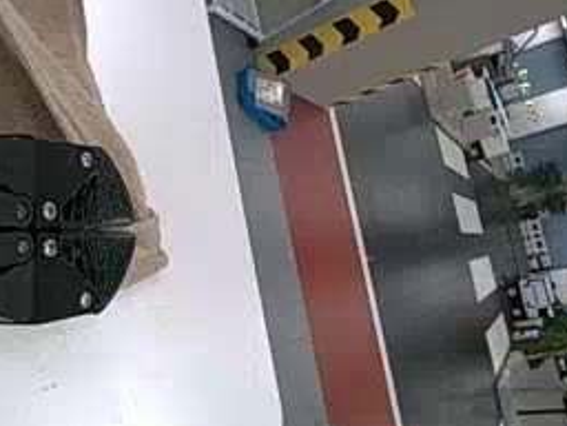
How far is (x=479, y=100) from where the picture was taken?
8003 millimetres

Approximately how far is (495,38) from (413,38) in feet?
1.684

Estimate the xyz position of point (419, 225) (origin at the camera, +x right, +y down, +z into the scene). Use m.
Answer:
(1.299, 0.119, 4.547)

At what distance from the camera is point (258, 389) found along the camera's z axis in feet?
1.696

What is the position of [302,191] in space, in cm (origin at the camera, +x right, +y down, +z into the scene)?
(10.4, -11.2, 261.2)

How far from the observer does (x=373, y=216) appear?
349.8 centimetres

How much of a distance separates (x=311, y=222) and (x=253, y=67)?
2.802 feet

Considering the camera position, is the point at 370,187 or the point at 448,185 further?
the point at 448,185

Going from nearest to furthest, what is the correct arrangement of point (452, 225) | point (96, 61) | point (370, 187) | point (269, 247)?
point (96, 61) → point (269, 247) → point (370, 187) → point (452, 225)

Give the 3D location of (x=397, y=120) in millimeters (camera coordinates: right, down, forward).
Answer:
(1141, -915, 4799)

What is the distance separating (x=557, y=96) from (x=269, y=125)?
13484 millimetres

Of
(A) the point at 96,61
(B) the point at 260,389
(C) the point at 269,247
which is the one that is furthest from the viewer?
(C) the point at 269,247

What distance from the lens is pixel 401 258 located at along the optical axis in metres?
3.852

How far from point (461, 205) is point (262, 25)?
515.4 cm

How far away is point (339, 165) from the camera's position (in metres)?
3.190

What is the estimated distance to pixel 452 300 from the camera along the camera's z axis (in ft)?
16.308

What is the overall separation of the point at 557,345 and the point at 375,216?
582.3 centimetres

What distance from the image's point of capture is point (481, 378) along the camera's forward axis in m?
5.208

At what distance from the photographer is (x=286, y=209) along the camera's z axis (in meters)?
2.408

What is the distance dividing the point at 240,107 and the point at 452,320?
352.2cm

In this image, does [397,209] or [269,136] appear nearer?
[269,136]

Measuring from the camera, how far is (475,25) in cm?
235.6
